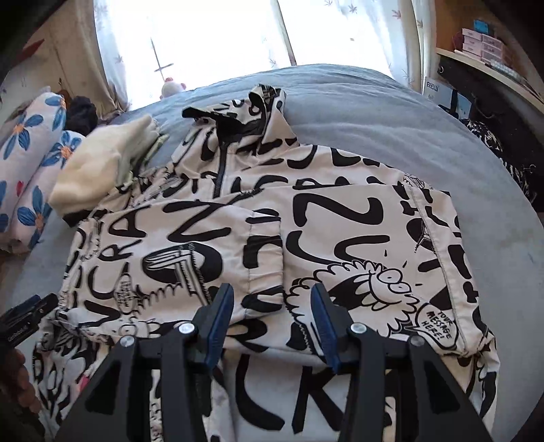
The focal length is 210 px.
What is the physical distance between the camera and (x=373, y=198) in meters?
0.241

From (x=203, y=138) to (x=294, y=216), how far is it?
0.765 ft

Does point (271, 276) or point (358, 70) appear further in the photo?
point (358, 70)

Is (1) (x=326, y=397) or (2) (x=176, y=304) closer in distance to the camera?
(1) (x=326, y=397)

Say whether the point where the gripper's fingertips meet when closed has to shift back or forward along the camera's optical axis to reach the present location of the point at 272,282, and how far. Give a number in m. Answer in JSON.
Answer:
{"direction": "forward", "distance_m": 0.042}

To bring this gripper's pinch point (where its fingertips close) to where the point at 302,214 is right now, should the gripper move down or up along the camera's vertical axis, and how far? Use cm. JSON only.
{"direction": "up", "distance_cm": 6.0}

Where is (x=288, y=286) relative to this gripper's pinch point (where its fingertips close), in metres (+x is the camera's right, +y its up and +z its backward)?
(0.013, -0.012, -0.060)

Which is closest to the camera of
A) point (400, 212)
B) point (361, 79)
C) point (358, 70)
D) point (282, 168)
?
point (400, 212)

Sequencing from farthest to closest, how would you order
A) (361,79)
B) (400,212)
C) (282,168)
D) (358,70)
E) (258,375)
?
1. (358,70)
2. (361,79)
3. (282,168)
4. (400,212)
5. (258,375)

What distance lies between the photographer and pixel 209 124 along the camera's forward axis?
1.180ft

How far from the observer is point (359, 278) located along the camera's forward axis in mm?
178

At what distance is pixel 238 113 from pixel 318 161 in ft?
0.840

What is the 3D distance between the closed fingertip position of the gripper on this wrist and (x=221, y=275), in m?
0.067

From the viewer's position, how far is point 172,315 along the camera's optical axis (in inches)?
6.53

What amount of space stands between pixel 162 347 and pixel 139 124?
1.705 ft

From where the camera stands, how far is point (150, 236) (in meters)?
0.240

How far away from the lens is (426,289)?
15.9 cm

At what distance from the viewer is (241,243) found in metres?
0.198

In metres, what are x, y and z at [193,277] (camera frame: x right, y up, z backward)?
(-0.074, -0.040, -0.181)

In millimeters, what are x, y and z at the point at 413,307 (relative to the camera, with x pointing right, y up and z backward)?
(129, -67, -151)

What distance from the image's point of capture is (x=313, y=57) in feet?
2.543

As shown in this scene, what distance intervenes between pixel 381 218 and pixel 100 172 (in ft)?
1.663

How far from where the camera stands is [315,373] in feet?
0.454

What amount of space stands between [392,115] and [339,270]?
45.4cm

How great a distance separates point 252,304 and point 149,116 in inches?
20.22

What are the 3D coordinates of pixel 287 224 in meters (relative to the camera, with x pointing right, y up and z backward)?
(0.016, 0.010, -0.231)

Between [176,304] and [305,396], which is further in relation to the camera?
[176,304]
